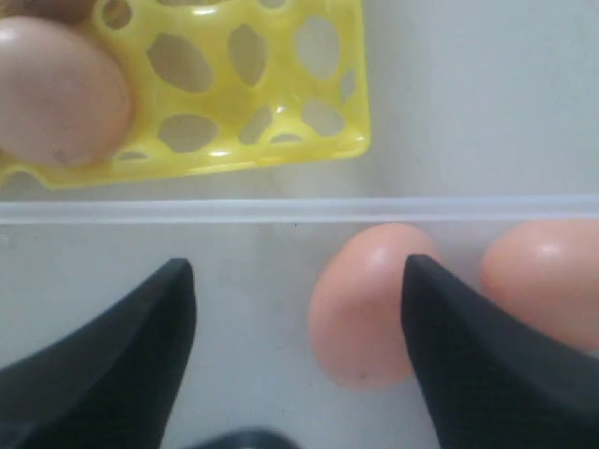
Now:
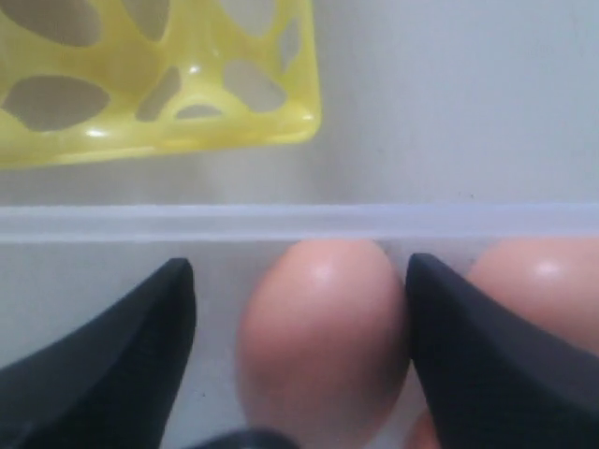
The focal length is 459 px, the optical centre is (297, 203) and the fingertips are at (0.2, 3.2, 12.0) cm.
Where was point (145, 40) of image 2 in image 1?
[244, 85]
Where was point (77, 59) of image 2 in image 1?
[195, 101]
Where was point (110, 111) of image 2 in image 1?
[220, 137]
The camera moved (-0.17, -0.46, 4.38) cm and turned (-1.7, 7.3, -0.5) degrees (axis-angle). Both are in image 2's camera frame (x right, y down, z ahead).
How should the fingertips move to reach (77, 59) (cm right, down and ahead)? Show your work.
In image 1: (195, 101)
Lens distortion: small
With the camera's turn undone = (195, 101) rotated by (1.7, -7.3, 0.5) degrees = (131, 81)
Parallax in x = 131 - 77 = 54 px
Pixels from centre = 131 - 297 = -166 px
Depth = (focal length × move right - pixels from centre × move ahead) / parallax = (459 × (-0.17) - (-166) × 4.38) / 54 = (-78.03 - (-727.08)) / 54 = 649.05 / 54 = 12.0 cm
Right of the camera = (x - centre x) × depth / focal length = (77 - 297) × 12.0 / 459 = -5.8 cm
Down from the camera = (y - centre y) × depth / focal length = (59 - 203) × 12.0 / 459 = -3.8 cm
Offset = (right, down, depth) - fingertips = (-5.8, -3.8, 12.0) - (0.2, 3.2, 12.0) = (-6.0, -7.0, 0.0) cm
If I closed now, would that point be between the fingertips? no
